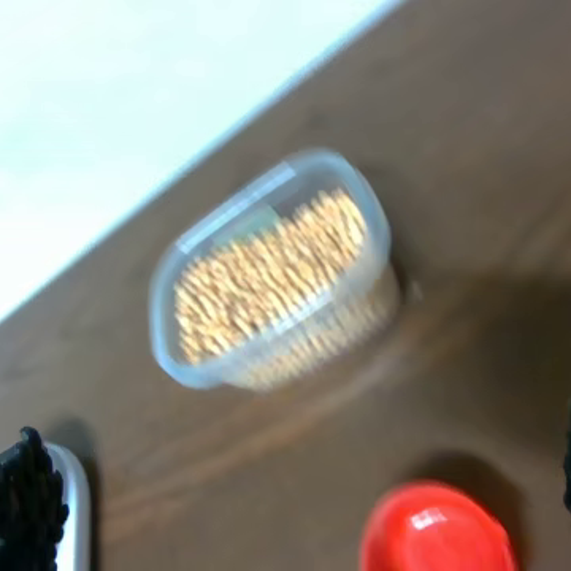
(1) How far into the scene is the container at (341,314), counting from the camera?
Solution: 285 millimetres.
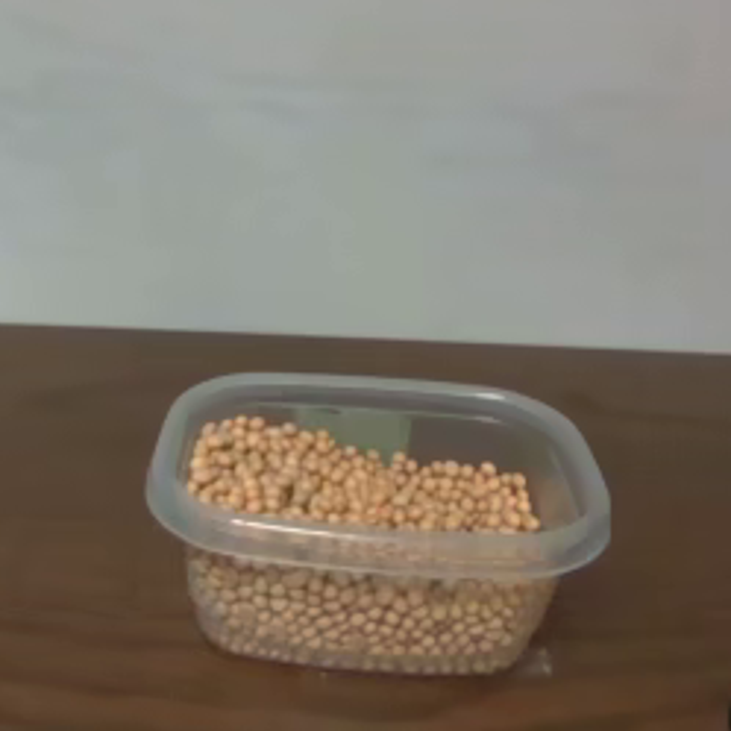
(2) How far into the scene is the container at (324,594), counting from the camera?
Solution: 328 millimetres.
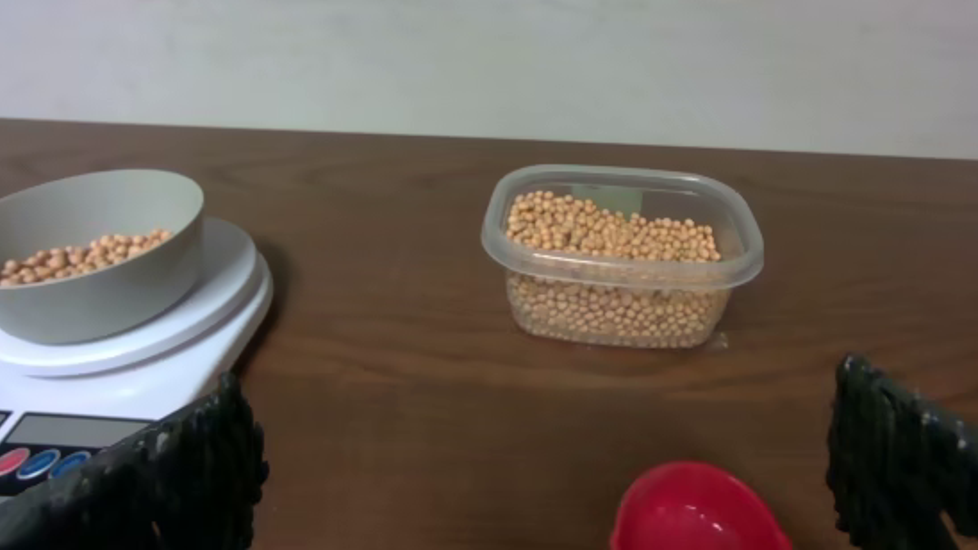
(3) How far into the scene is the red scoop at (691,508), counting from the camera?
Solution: 242 millimetres.
